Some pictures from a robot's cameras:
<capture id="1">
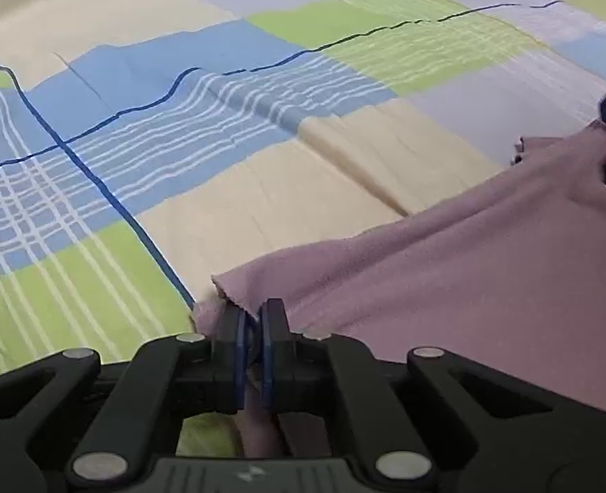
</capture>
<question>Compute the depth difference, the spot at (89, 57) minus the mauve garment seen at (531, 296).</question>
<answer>The distance from the camera to the spot at (89, 57) exceeds that to the mauve garment seen at (531, 296) by 11.5 centimeters.</answer>
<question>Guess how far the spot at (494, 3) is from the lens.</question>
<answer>The distance between the lens and the spot at (494, 3) is 40.1 centimeters.</answer>
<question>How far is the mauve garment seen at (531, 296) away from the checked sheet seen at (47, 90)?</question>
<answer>Measured in 3D, the distance from the mauve garment seen at (531, 296) to the checked sheet seen at (47, 90) is 26.9 centimeters.</answer>
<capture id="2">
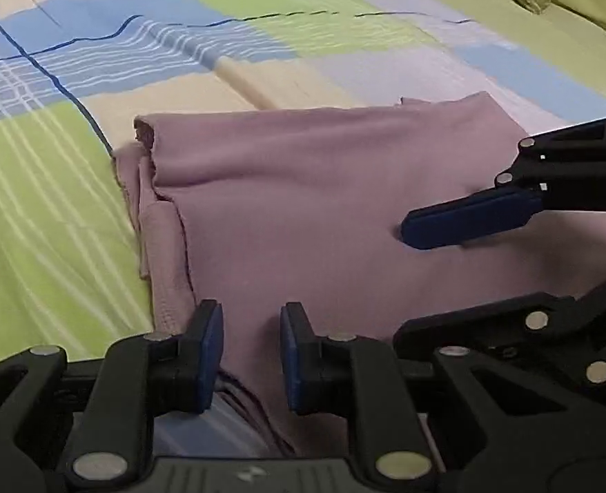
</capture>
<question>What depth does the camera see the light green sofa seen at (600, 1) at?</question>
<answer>The camera sees the light green sofa seen at (600, 1) at a depth of 111.8 centimeters.</answer>
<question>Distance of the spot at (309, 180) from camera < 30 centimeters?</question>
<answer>Yep.</answer>
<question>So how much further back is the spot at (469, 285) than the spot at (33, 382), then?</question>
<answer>The difference in camera distance, the spot at (469, 285) minus the spot at (33, 382), is 12.3 centimeters.</answer>
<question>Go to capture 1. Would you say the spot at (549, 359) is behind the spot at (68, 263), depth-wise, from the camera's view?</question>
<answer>Nope.</answer>
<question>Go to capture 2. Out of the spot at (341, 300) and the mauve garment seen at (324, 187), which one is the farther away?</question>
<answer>Measured from the camera, the farther of the spot at (341, 300) and the mauve garment seen at (324, 187) is the mauve garment seen at (324, 187).</answer>
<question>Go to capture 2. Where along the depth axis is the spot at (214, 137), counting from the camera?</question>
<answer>The spot at (214, 137) lies at roughly 21.5 centimeters from the camera.</answer>
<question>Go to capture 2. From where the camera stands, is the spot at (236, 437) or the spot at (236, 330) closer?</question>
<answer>Weighing the spot at (236, 437) against the spot at (236, 330) for camera distance, the nearer is the spot at (236, 437).</answer>
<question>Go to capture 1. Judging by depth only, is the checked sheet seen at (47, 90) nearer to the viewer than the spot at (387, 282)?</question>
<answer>Nope.</answer>
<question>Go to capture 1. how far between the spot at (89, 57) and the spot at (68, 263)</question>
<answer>The direct distance between the spot at (89, 57) and the spot at (68, 263) works out to 17.4 centimeters.</answer>
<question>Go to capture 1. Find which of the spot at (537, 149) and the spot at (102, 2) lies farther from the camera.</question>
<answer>Measured from the camera, the farther of the spot at (537, 149) and the spot at (102, 2) is the spot at (102, 2).</answer>
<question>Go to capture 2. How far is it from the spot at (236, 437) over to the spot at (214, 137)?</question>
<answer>The distance from the spot at (236, 437) to the spot at (214, 137) is 13.1 centimeters.</answer>
